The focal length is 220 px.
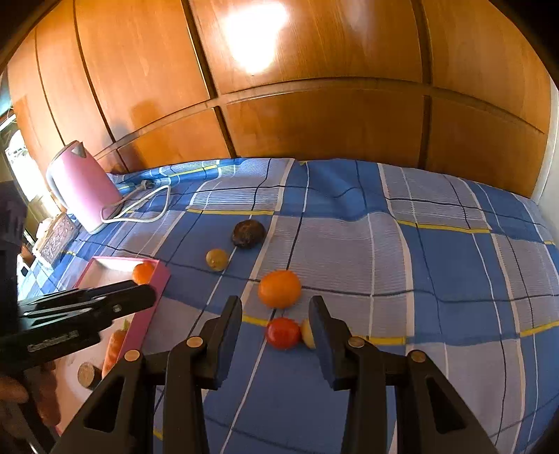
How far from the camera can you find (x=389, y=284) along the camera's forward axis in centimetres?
19.3

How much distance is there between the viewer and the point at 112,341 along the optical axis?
0.169 metres

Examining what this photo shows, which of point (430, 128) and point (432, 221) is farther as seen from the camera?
point (430, 128)

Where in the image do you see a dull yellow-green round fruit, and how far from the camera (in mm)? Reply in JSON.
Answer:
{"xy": [217, 259], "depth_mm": 249}

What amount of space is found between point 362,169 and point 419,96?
0.182 meters

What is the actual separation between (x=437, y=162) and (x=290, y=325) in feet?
1.320

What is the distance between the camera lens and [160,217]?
1.209 ft

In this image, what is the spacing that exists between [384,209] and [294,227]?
0.402 ft

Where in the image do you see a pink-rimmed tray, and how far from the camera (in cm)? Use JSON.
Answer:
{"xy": [146, 317], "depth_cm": 21.2}

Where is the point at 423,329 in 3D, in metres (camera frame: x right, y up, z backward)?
(0.132, -0.077, -0.147)

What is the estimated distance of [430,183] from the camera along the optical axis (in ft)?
0.904

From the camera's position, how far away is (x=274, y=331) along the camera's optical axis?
175mm

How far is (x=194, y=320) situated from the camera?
21.5 centimetres

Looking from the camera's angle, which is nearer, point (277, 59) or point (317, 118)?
point (277, 59)

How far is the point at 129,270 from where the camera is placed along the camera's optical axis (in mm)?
279

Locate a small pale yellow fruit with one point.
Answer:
(307, 333)

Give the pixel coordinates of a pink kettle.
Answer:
(82,190)

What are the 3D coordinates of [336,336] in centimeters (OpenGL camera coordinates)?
(2.6, -3.8, -8.1)

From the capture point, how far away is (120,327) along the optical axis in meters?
0.214

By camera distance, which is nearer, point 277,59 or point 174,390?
point 174,390

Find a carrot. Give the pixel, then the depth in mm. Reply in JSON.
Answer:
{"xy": [115, 345], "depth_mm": 166}

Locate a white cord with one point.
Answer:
(145, 220)

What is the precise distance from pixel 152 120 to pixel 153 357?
20.80 inches
